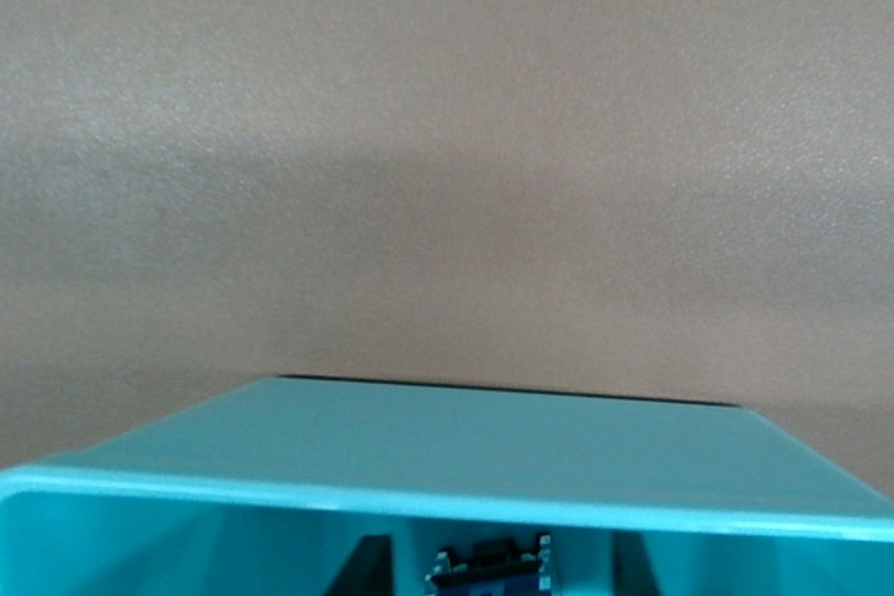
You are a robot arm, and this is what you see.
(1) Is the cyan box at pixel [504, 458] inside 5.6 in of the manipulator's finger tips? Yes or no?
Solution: yes
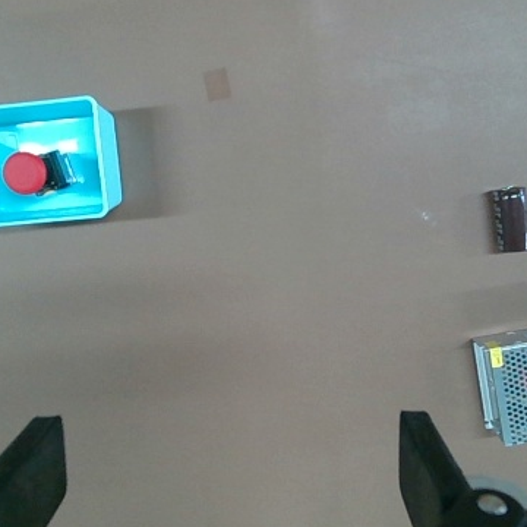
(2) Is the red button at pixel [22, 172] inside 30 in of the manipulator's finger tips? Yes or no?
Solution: yes
